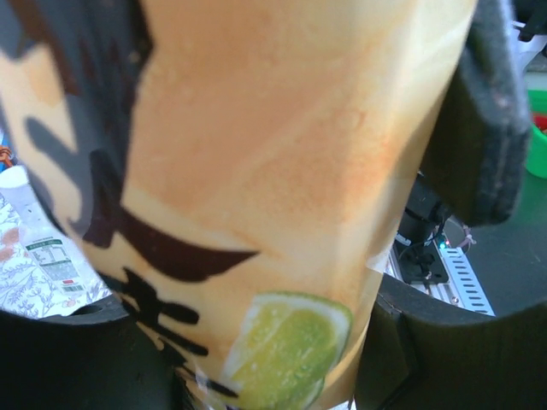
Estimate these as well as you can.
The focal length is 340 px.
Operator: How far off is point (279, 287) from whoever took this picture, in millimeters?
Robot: 63 mm.
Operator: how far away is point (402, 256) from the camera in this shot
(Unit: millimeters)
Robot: 547 mm.
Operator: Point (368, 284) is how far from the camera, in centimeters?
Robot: 7.1 cm.
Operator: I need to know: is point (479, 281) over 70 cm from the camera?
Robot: No.
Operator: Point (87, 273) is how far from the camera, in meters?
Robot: 0.475 m.
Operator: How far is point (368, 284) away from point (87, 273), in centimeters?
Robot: 50.0 cm.
